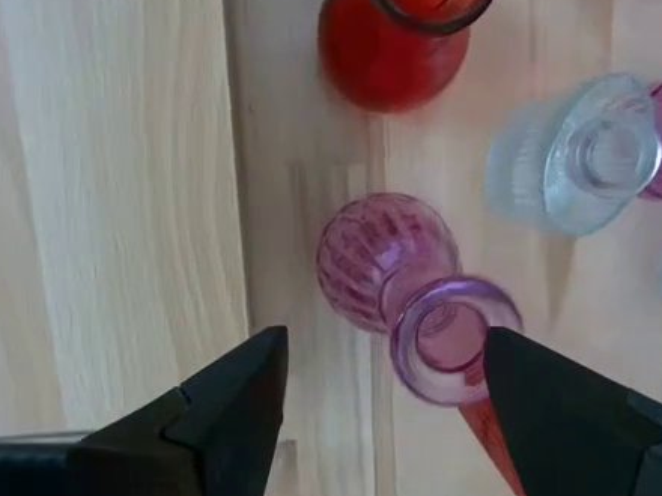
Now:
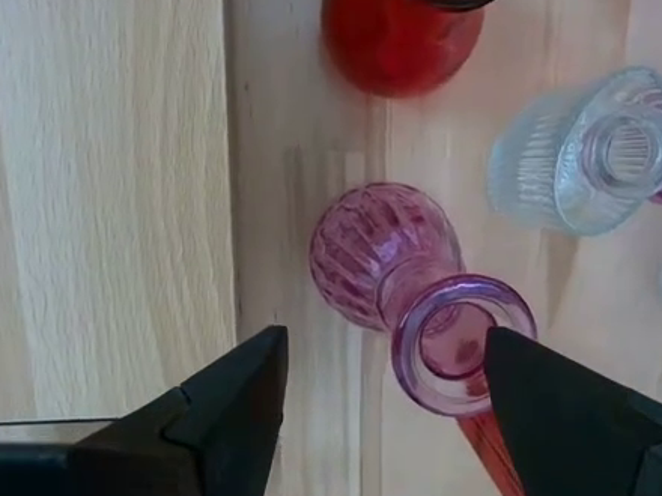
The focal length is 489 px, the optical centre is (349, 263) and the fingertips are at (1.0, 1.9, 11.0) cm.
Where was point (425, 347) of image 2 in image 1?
[422, 345]
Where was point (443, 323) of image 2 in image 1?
[440, 323]
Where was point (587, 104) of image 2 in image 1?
[570, 111]
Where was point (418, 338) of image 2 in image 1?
[414, 336]
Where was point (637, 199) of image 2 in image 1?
[622, 198]
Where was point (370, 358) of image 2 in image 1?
[379, 360]
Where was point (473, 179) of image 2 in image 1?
[469, 186]
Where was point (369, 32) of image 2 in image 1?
[362, 55]
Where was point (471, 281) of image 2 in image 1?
[460, 282]
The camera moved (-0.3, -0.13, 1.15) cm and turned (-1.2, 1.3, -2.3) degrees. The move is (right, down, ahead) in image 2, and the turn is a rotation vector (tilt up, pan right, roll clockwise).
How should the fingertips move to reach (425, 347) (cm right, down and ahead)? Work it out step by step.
Match in image 1: (422, 345)
Lens distortion: small
Without the rotation = (422, 345) rotated by (1.2, -1.3, 2.3) degrees = (407, 337)
Parallax in x = 407 - 425 = -18 px
Pixels from centre = 407 - 349 = 58 px
Depth = (focal length * move right - pixels from centre * move ahead) / parallax = (489 * (-0.3) - 58 * 1.15) / (-18) = (-146.7 - 66.7) / (-18) = -213.4 / (-18) = 11.9 cm
Right of the camera = (x - centre x) * depth / focal length = (425 - 349) * 11.9 / 489 = 1.8 cm
Down from the camera = (y - centre y) * depth / focal length = (347 - 263) * 11.9 / 489 = 2.0 cm
Offset = (right, down, depth) - fingertips = (1.8, 2.0, 11.9) - (1.0, 1.9, 11.0) = (0.8, 0.1, 0.9) cm
Between the fingers? maybe
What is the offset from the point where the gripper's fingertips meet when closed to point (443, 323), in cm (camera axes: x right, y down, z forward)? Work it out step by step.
Match in image 1: (440, 323)
Lens distortion: small
Without the rotation = (440, 323) rotated by (1.2, -1.3, 2.3) degrees = (426, 316)
Parallax in x = 426 - 443 = -17 px
Pixels from centre = 426 - 349 = 77 px
Depth = (focal length * move right - pixels from centre * move ahead) / parallax = (489 * (-0.3) - 77 * 1.15) / (-17) = (-146.7 - 88.55) / (-17) = -235.25 / (-17) = 13.8 cm
Right of the camera = (x - centre x) * depth / focal length = (443 - 349) * 13.8 / 489 = 2.7 cm
Down from the camera = (y - centre y) * depth / focal length = (323 - 263) * 13.8 / 489 = 1.7 cm
Offset = (right, down, depth) - fingertips = (2.7, 1.7, 13.8) - (1.0, 1.9, 11.0) = (1.7, -0.2, 2.8) cm
Between the fingers? no
